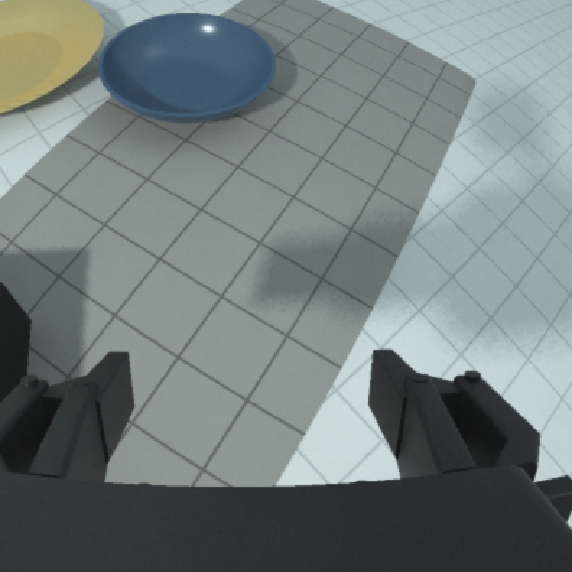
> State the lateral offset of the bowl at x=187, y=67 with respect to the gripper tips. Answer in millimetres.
Taken left-right from the claw, the bowl at x=187, y=67 is located 49 mm to the left.
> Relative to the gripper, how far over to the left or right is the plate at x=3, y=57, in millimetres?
To be in line with the plate at x=3, y=57, the fingertips should slide 212 mm to the left.
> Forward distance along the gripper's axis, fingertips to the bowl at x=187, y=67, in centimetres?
The gripper's remaining advance to be level with the bowl at x=187, y=67 is 24.2 cm.
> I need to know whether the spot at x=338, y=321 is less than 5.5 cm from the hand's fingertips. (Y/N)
N
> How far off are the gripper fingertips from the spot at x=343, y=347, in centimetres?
Measured from the fingertips, the spot at x=343, y=347 is 12.5 cm away.
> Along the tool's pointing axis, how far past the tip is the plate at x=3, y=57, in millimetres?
The axial distance from the jaws to the plate at x=3, y=57 is 243 mm.
